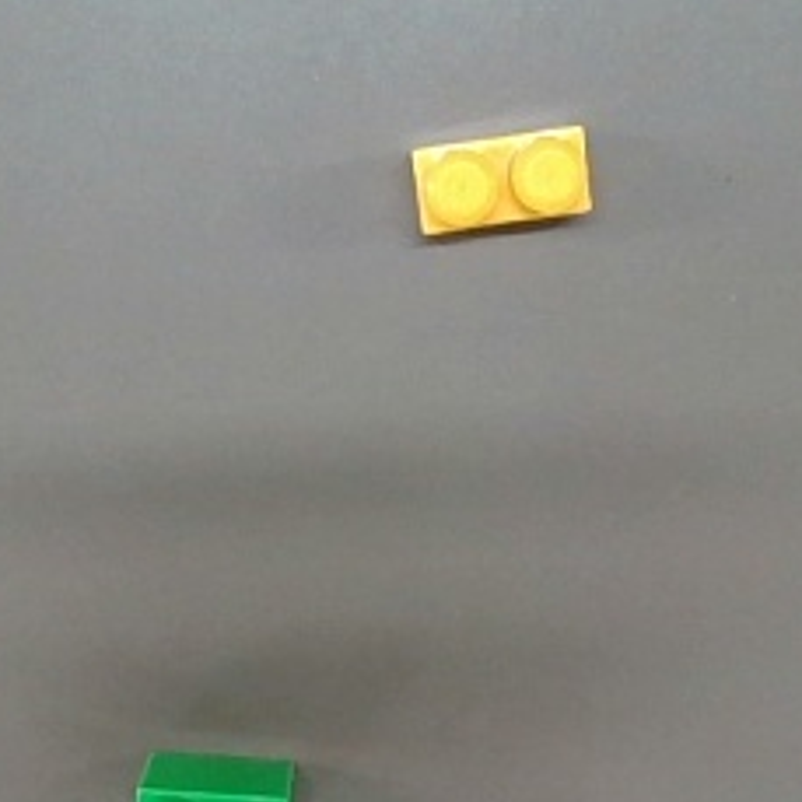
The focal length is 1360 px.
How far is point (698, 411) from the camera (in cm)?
55.0
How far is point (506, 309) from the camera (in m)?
0.539
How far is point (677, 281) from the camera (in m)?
0.536
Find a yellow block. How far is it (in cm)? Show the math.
Pixel: (520, 176)
Edge pixels: (416, 194), (586, 168)
Span in pixels = sqrt((586 - 416)^2 + (194 - 168)^2) = 172 px
Real span ≈ 6.1 cm
Distance from the camera = focal length * real span / span in pixels = 1360 * 6.1 / 172 = 48.2 cm
